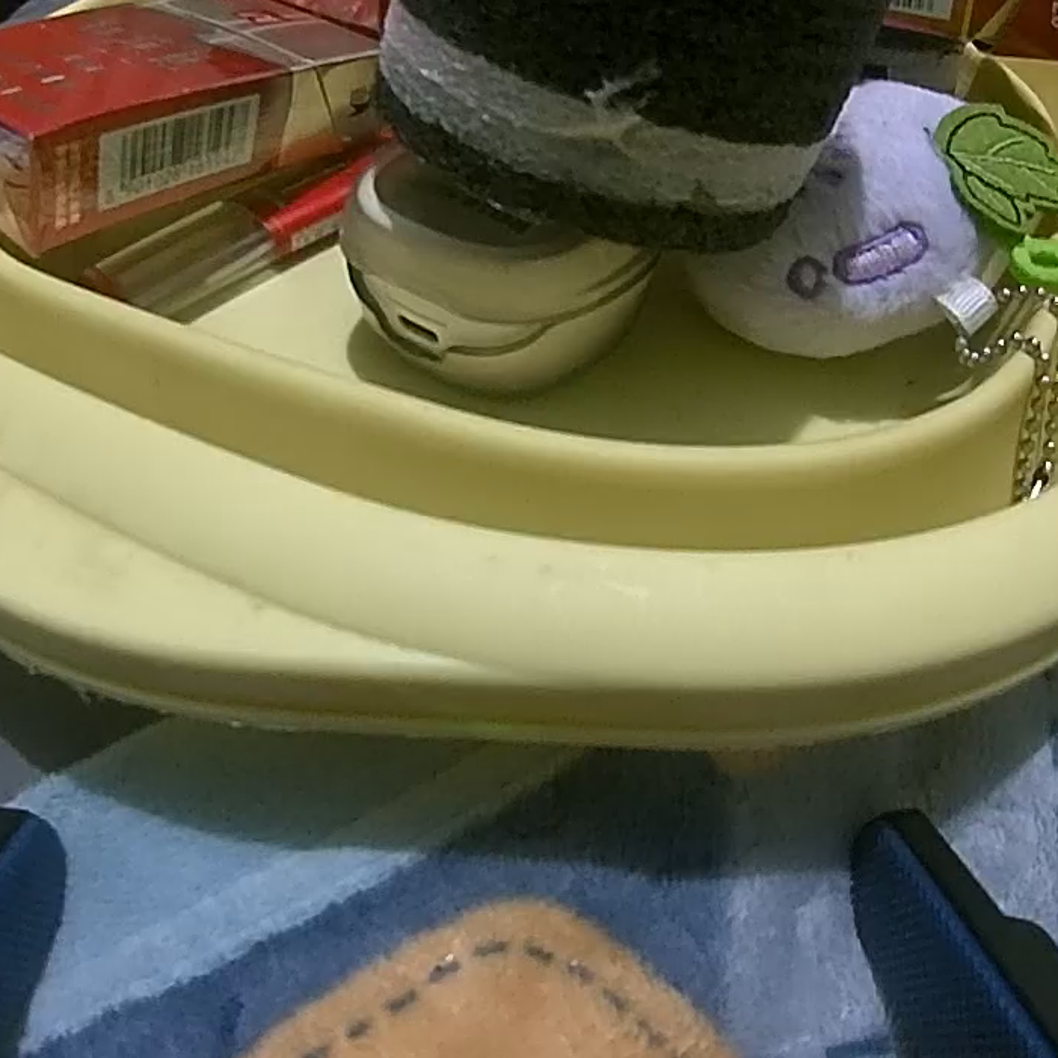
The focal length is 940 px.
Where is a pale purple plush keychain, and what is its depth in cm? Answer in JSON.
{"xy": [858, 266], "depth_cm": 12.1}
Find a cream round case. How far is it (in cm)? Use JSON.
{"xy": [488, 296], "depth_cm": 11.7}
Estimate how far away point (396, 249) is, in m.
0.117
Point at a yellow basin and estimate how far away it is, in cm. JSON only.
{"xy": [314, 605], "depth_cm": 8.1}
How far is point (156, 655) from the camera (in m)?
0.082
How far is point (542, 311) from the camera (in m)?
0.118
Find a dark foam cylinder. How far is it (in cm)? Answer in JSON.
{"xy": [639, 17], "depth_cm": 8.3}
